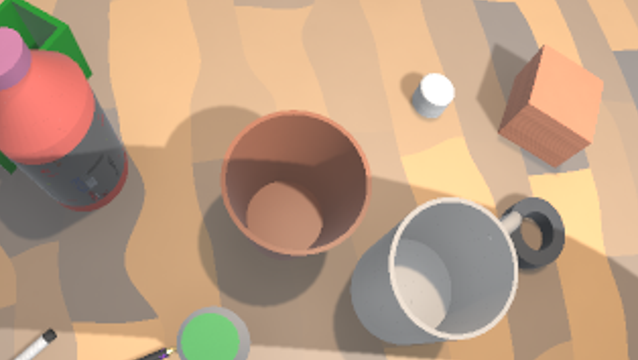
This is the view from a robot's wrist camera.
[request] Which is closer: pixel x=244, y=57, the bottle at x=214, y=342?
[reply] The bottle at x=214, y=342.
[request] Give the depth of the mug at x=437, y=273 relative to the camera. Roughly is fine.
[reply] 0.40 meters.
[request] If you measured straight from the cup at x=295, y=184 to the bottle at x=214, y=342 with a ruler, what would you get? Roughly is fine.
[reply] Around 0.17 meters.
